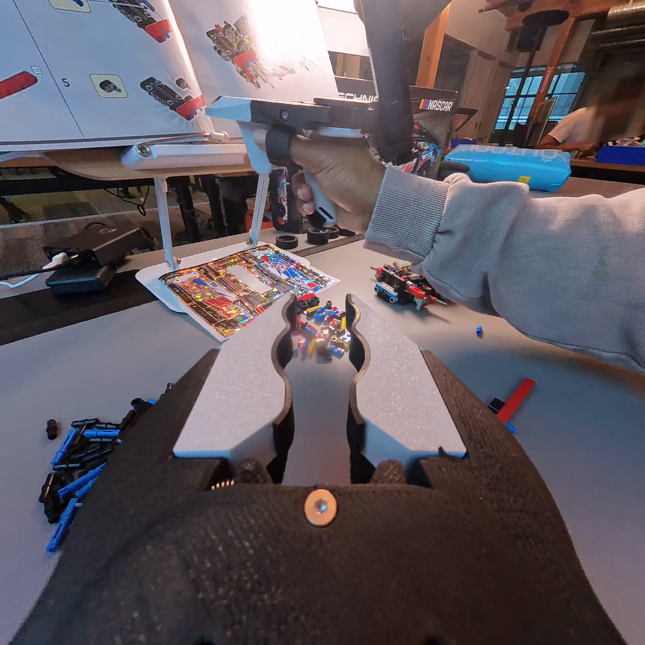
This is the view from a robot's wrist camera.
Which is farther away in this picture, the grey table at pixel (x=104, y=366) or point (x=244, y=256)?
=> point (x=244, y=256)
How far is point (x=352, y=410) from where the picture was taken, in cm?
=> 7.5
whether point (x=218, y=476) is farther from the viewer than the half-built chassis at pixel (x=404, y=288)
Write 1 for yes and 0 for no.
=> 0
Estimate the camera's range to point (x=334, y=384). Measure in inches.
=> 9.6
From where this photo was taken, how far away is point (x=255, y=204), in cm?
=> 43.1
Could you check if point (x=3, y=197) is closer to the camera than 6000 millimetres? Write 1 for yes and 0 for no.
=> 1
